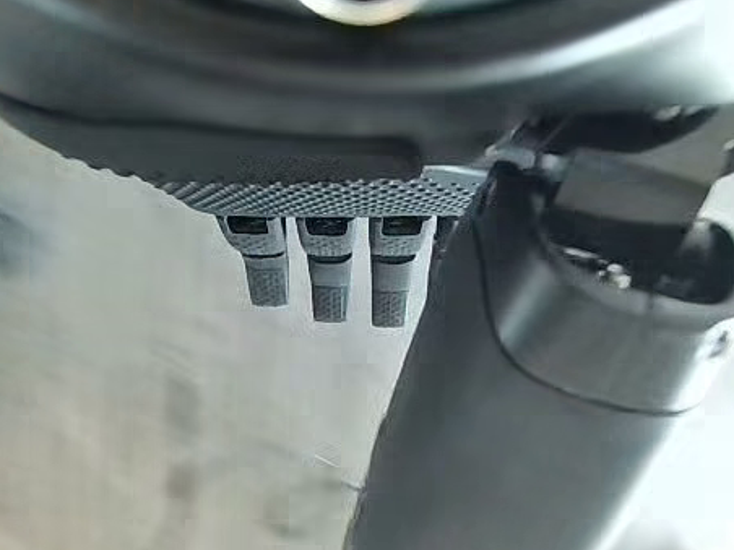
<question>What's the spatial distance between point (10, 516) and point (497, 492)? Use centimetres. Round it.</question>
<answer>roughly 74 cm</answer>
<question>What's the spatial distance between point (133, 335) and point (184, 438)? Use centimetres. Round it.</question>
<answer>roughly 16 cm</answer>
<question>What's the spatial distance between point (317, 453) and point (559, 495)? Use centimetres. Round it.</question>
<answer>roughly 73 cm</answer>
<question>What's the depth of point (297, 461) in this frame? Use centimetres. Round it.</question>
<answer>Maybe 74 cm.</answer>
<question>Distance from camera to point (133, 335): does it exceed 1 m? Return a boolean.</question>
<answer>False</answer>
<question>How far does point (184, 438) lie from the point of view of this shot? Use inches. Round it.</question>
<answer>Roughly 26 in.</answer>
